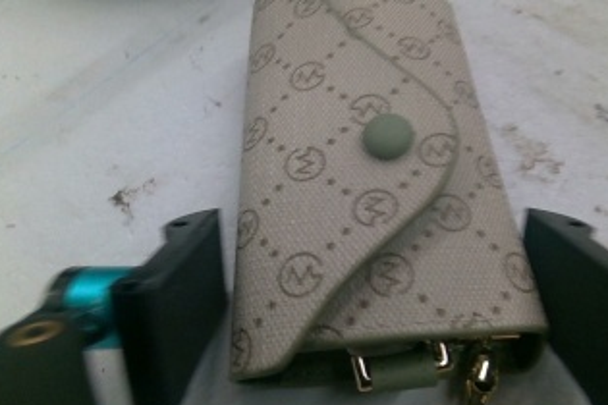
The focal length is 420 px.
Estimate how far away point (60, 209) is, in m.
0.114
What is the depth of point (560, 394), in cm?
9.3
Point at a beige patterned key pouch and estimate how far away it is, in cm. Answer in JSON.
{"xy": [383, 282], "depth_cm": 7.7}
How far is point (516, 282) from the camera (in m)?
0.082
